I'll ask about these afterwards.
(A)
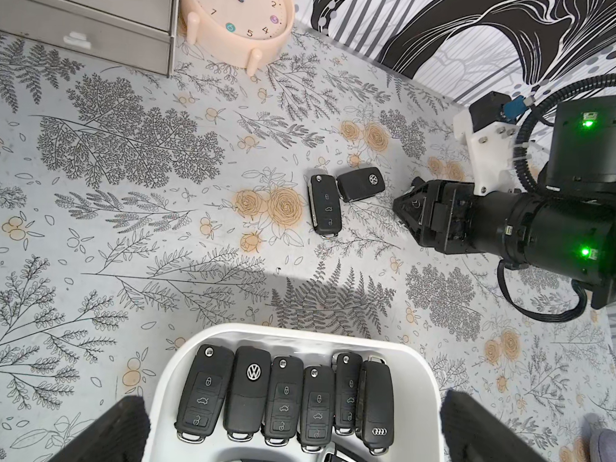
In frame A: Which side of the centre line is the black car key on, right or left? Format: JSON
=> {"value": "left"}
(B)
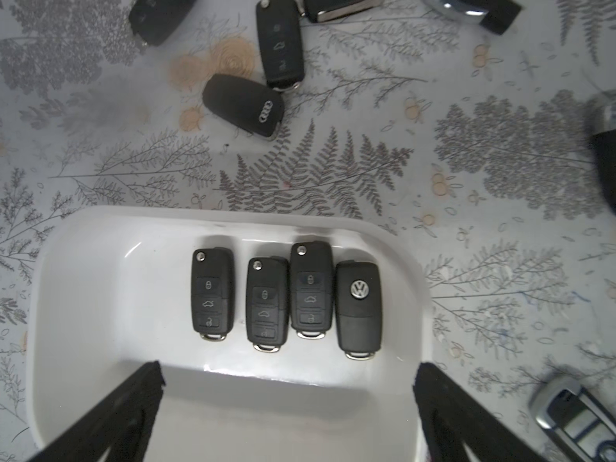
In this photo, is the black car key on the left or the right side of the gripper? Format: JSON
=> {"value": "left"}
